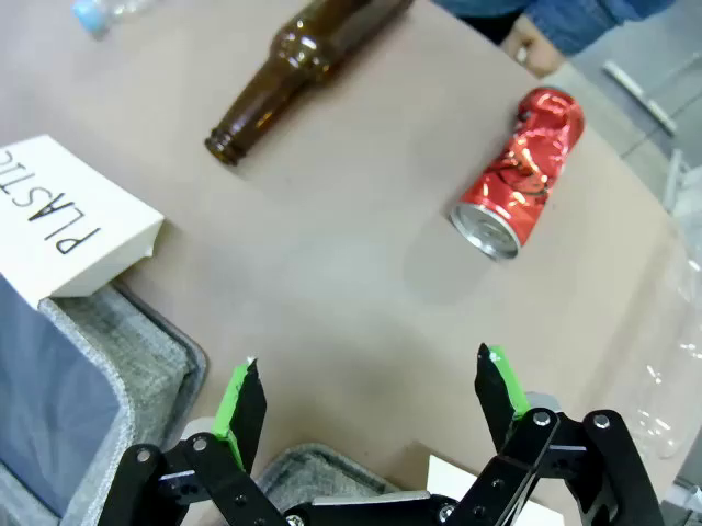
> Determine whether pixel (293, 259) is located at a distance greater than 40 cm from the camera. Yes or no?
no
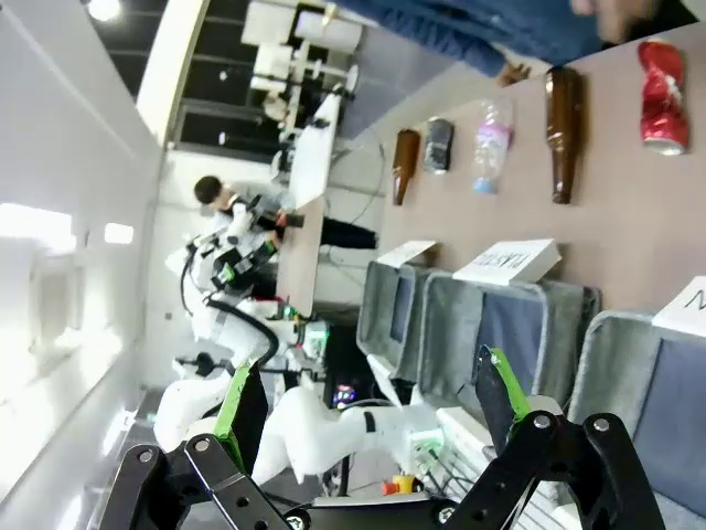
> Determine whether pixel (237, 51) is located at a distance greater than 800 cm from the camera. Yes or no?
no
